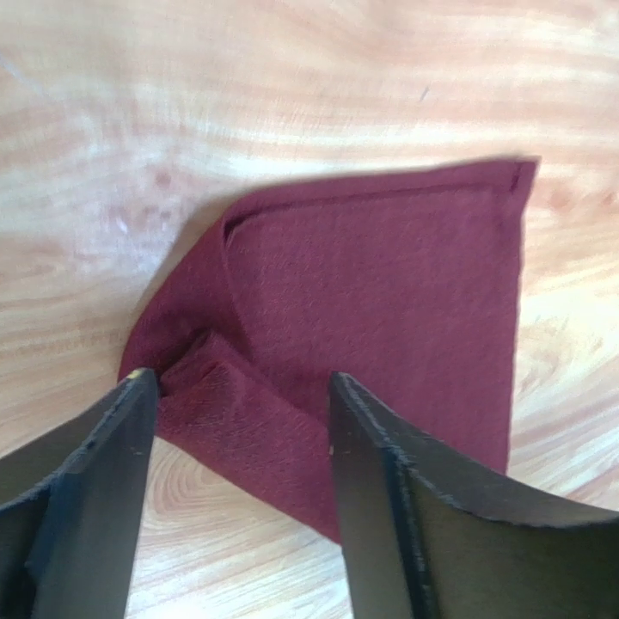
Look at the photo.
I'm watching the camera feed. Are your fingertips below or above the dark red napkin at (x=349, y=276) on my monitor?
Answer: below
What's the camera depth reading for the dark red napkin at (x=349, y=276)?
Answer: 0.23 m
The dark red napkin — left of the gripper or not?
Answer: no
